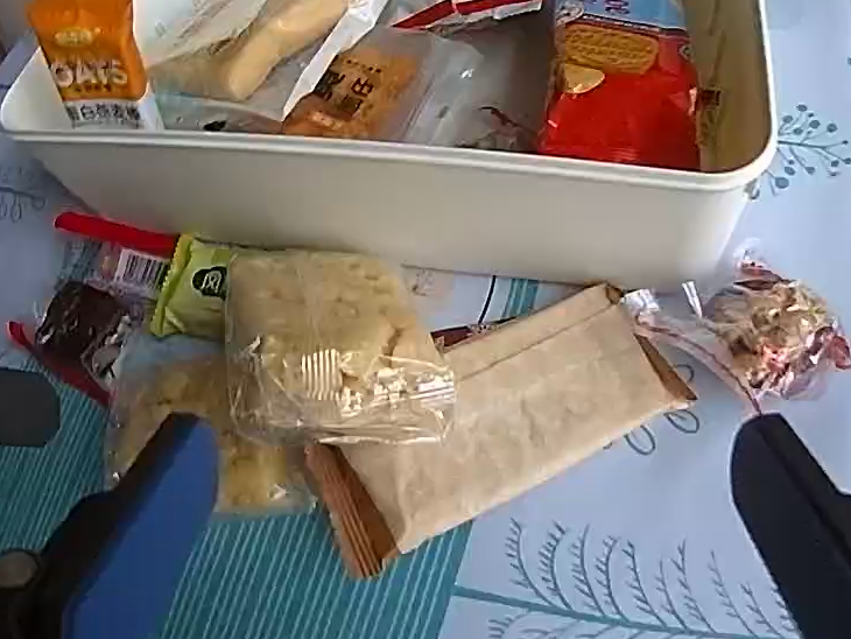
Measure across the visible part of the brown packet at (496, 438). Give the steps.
True size ≈ 5.4 cm
Opposite edges: (447, 349), (525, 491)
Apparent size = √((525 − 447)² + (491 − 349)²) = 162 px
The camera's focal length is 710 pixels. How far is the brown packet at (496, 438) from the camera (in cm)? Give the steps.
Distance = focal length × true size ÷ apparent size = 710 × 5.4 ÷ 162 = 23.7 cm
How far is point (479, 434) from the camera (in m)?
0.22
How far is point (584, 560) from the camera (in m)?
0.22
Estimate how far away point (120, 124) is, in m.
0.27
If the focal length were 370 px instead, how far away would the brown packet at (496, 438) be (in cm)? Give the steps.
Distance = focal length × true size ÷ apparent size = 370 × 5.4 ÷ 162 = 12.3 cm
